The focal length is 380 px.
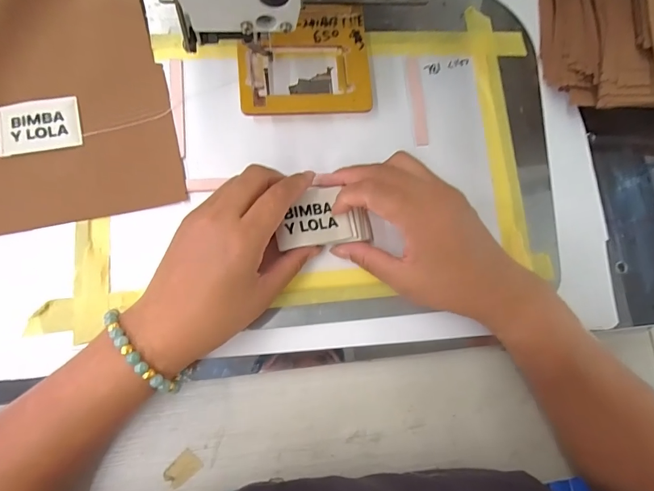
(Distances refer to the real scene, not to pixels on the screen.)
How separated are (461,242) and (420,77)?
177 millimetres

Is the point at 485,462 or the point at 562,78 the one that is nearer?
the point at 485,462

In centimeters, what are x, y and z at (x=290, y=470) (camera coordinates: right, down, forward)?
(-2.7, 17.1, 28.8)

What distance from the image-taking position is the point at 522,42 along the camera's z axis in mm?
360

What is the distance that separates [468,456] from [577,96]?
1.082 feet

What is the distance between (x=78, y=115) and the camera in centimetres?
29.5

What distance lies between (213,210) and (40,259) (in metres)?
0.194

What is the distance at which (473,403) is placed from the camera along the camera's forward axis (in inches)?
11.96

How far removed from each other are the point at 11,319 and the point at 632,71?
1.741 ft

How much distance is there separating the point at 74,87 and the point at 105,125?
1.48 inches

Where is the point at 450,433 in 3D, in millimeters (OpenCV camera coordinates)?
(99, 150, 302)

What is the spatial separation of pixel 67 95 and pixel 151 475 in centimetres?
29.6

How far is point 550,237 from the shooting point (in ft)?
1.066

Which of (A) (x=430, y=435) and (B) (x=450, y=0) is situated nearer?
(A) (x=430, y=435)

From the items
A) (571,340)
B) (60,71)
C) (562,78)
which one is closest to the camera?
(571,340)

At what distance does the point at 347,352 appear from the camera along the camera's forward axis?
0.663 m

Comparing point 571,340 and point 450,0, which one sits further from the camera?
point 450,0

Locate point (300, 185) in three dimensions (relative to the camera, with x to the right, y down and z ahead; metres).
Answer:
(-0.018, -0.041, 0.259)

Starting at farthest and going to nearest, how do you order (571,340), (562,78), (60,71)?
(562,78) → (60,71) → (571,340)

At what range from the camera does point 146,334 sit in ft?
0.746

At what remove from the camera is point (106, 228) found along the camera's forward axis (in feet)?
0.935

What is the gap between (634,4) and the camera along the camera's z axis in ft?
0.964

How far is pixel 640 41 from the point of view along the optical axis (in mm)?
291
